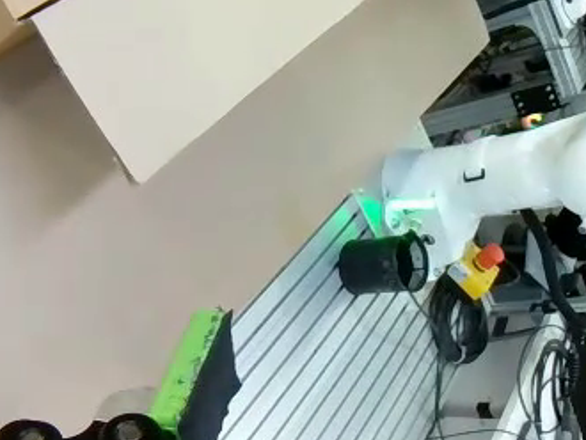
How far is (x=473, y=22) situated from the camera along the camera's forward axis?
0.973 m

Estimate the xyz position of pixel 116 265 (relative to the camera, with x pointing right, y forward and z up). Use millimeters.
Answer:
(-139, 493, -36)

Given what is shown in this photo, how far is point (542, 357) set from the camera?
110.8 centimetres

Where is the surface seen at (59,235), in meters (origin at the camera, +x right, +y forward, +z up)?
(-0.174, 0.460, -0.013)

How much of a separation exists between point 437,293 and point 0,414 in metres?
0.782

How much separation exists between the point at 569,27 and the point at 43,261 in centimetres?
172.1

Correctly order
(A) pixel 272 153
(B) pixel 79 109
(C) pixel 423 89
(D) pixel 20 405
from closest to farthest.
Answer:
1. (D) pixel 20 405
2. (B) pixel 79 109
3. (A) pixel 272 153
4. (C) pixel 423 89

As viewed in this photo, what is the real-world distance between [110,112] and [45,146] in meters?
0.113

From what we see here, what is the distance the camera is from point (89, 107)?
366 mm

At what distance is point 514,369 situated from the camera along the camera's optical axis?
1.106 meters

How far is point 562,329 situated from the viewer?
1159 millimetres

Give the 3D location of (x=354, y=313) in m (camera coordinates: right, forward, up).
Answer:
(0.086, 0.909, -0.133)

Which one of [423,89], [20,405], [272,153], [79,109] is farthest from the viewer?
[423,89]

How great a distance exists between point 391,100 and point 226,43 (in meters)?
0.377

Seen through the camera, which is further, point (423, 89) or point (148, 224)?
point (423, 89)

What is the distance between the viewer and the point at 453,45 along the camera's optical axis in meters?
0.920

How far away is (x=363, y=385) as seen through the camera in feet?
2.952

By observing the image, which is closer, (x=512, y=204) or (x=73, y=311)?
(x=73, y=311)

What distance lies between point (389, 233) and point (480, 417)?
0.401m

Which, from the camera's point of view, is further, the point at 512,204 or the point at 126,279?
the point at 512,204

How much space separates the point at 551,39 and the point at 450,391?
113.1 cm

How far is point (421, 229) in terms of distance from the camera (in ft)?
3.130

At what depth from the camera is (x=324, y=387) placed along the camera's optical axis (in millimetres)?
840
